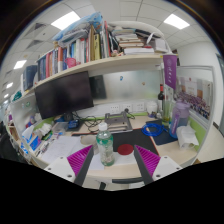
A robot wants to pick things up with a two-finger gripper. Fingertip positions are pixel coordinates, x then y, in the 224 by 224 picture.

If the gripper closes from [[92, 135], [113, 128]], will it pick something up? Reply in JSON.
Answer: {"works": true}

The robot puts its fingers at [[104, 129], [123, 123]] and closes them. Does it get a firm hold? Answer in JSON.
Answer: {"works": false, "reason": "finger_hits_object"}

